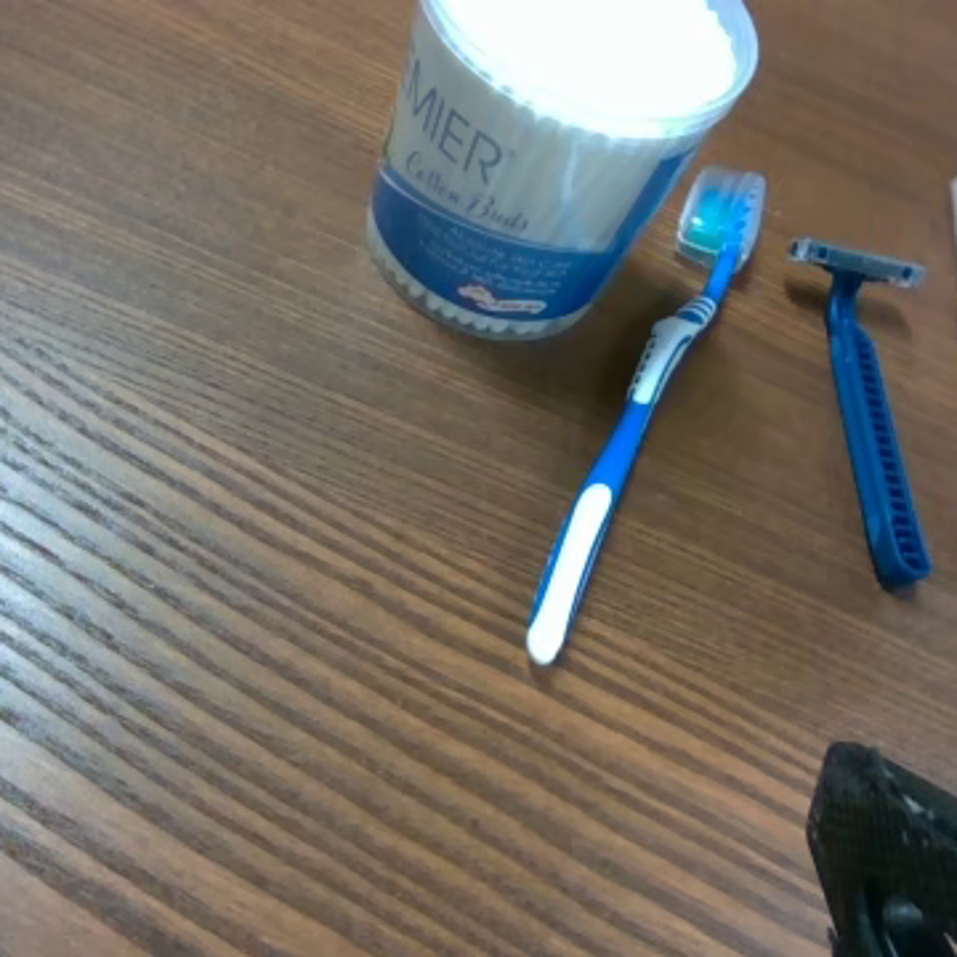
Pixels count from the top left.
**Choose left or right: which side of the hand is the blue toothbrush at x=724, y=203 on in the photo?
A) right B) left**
A

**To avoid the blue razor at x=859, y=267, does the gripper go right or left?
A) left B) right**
A

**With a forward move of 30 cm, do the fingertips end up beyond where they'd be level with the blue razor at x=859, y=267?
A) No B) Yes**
B

